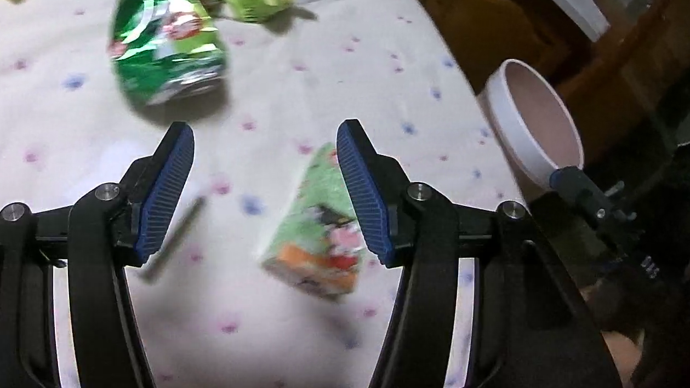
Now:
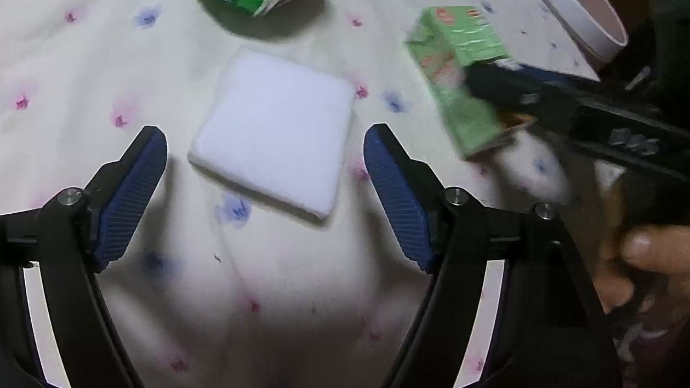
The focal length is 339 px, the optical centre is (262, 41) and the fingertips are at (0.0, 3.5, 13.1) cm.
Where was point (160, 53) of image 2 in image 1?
[71, 116]
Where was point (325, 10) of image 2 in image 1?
[223, 109]
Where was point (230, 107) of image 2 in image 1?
[93, 177]
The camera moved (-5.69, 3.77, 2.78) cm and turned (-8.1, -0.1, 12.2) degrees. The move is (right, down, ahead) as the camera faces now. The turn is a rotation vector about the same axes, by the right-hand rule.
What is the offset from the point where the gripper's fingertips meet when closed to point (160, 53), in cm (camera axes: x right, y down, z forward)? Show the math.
In image 1: (71, 116)
Lens distortion: too large to triangulate
Estimated depth ≈ 16.3 cm
Right of the camera = (x - centre x) · depth / focal length = (160 - 262) · 16.3 / 339 = -4.9 cm
Down from the camera = (y - centre y) · depth / focal length = (53 - 41) · 16.3 / 339 = 0.6 cm
Offset = (right, down, depth) - fingertips = (-4.9, 0.6, 16.3) - (0.0, 3.5, 13.1) = (-4.9, -2.9, 3.2) cm
Between the fingers? no
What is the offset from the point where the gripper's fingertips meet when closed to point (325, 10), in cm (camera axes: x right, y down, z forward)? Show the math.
In image 1: (223, 109)
Lens distortion: small
With the camera's turn undone = (223, 109) rotated by (8.1, 0.1, -12.2) degrees = (234, 67)
Shift in x = 234 - 325 = -91 px
Pixels from centre = 234 - 262 = -28 px
Depth = (focal length · move right - pixels from centre · move ahead) / shift = (339 · (-5.69) - (-28) · 2.78) / (-91) = (-1928.91 - (-77.84)) / (-91) = -1851.07 / (-91) = 20.3 cm
Right of the camera = (x - centre x) · depth / focal length = (325 - 262) · 20.3 / 339 = 3.8 cm
Down from the camera = (y - centre y) · depth / focal length = (10 - 41) · 20.3 / 339 = -1.9 cm
Offset = (right, down, depth) - fingertips = (3.8, -1.9, 20.3) - (0.0, 3.5, 13.1) = (3.8, -5.4, 7.2) cm
Between the fingers? no
